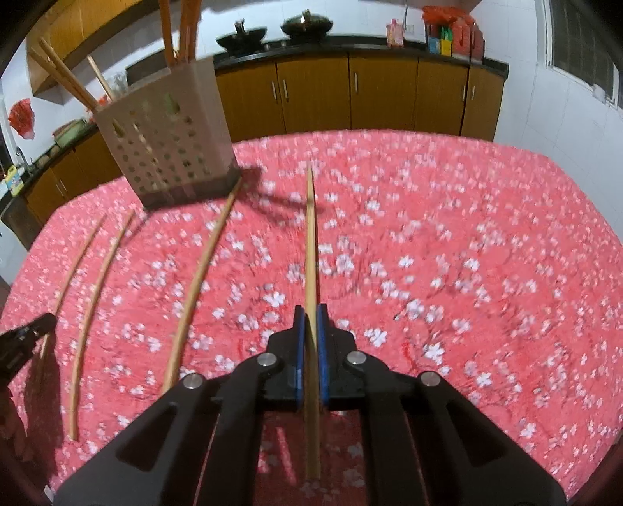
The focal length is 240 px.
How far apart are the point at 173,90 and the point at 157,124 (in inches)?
1.53

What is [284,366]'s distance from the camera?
7.3 cm

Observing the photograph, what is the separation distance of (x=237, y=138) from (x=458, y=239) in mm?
1362

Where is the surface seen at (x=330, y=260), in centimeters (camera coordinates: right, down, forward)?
(1.4, 0.4, 16.9)

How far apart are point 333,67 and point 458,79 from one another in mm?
805

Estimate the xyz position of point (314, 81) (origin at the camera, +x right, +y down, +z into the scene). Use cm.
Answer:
(1.9, -91.2, 102.9)

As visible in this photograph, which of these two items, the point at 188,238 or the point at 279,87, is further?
the point at 279,87

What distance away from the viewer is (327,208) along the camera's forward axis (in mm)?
207

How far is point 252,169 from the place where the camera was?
0.874ft

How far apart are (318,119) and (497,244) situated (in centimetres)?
129.3

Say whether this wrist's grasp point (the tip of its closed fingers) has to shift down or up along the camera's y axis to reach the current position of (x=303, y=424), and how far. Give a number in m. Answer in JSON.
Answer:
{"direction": "down", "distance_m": 0.051}

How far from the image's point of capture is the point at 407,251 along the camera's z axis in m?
0.168

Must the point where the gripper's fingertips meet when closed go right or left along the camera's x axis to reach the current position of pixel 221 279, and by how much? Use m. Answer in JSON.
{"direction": "left", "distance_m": 0.066}

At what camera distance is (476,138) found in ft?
4.273

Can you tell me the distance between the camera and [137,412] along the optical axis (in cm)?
9.9

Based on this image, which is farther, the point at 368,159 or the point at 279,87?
the point at 279,87

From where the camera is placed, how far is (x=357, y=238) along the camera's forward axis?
181mm

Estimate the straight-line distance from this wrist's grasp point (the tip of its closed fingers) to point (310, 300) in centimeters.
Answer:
1.1

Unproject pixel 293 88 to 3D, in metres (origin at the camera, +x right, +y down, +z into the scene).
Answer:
(-0.094, -0.876, 1.051)

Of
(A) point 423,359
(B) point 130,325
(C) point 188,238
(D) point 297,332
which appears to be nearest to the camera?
(D) point 297,332

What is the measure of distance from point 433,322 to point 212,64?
277 mm

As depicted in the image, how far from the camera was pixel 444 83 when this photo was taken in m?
1.012

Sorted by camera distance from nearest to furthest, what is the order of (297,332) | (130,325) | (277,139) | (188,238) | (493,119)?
(297,332) → (130,325) → (188,238) → (277,139) → (493,119)

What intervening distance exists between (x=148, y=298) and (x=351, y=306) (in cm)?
15.5

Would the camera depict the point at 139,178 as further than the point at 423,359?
Yes

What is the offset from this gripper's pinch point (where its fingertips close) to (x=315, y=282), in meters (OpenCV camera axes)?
(0.002, -0.019, 0.015)

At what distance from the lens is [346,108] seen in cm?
116.7
